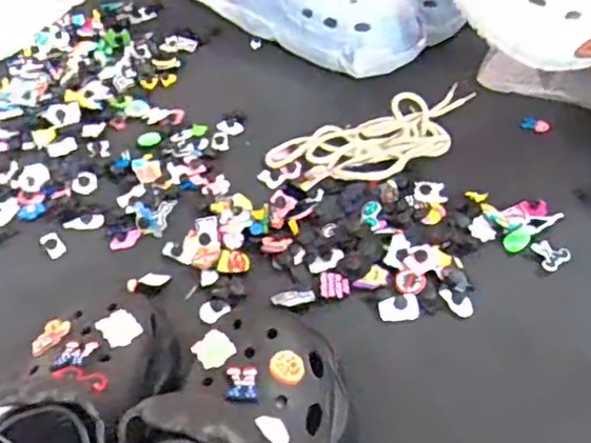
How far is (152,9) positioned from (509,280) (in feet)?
2.148

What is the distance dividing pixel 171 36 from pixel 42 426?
0.587 metres

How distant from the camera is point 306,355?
0.421 metres

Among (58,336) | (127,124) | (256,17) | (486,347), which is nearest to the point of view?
(58,336)

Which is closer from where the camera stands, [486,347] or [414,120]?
[486,347]

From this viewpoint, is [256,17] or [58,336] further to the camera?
[256,17]

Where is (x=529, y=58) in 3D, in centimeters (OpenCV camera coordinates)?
(21.1, -14.7, 55.9)

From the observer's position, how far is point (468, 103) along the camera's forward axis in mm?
731

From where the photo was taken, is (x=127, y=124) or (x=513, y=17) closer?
(x=513, y=17)

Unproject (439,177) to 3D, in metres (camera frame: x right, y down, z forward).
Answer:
(0.144, -0.044, 0.629)

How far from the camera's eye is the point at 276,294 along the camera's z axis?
21.15 inches

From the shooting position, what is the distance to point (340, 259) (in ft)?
1.804

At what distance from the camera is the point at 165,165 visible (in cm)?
66.1

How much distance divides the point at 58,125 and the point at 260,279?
33.6cm

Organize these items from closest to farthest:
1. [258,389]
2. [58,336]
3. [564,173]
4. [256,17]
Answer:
[258,389] → [58,336] → [564,173] → [256,17]

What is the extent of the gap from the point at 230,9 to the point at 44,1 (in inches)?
10.61

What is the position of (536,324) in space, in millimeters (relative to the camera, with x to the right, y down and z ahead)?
(191, 82, 500)

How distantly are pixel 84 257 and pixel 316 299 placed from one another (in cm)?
22.1

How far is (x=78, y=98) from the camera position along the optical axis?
75.9cm

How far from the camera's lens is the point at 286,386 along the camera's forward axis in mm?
400

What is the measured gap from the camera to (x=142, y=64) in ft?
2.670

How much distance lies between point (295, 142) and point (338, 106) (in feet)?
0.315

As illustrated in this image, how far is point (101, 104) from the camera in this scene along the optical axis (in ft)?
2.479
